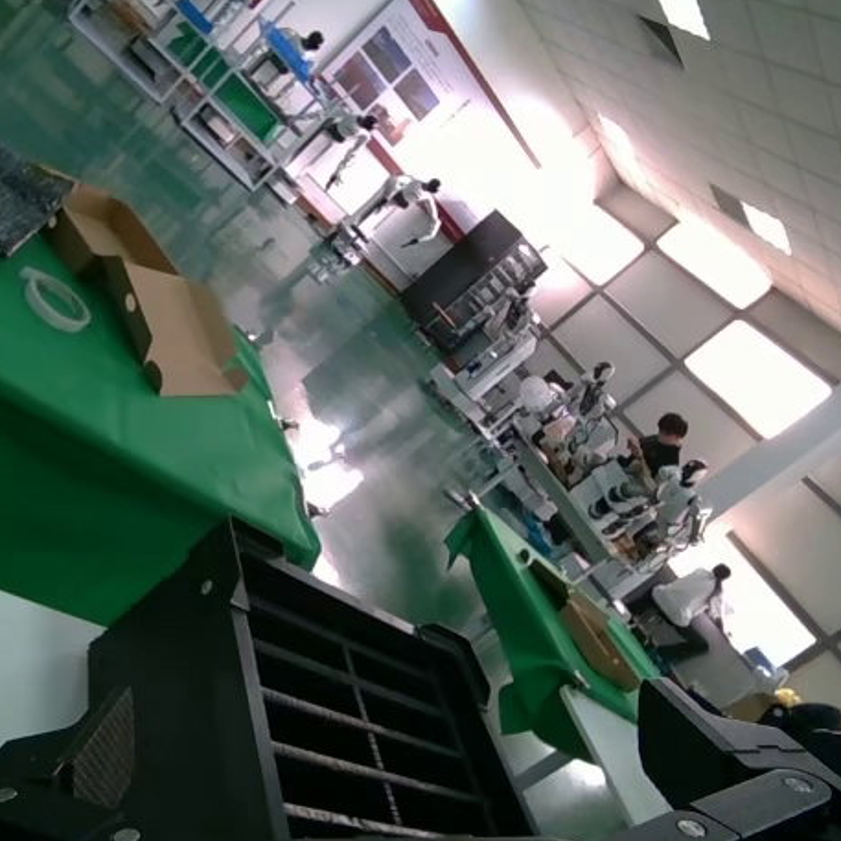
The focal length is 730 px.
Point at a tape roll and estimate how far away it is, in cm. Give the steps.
Position in the image: (41, 284)
Edge pixels: (23, 269), (81, 328)
Apparent span = sqrt((81 - 23)^2 + (328 - 269)^2) = 83 px
True span: about 10.4 cm
Distance from the camera = focal length * true span / apparent span = 730 * 10.4 / 83 = 91.5 cm
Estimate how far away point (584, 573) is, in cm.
520.0
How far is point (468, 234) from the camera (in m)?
8.448
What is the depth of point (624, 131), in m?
8.384
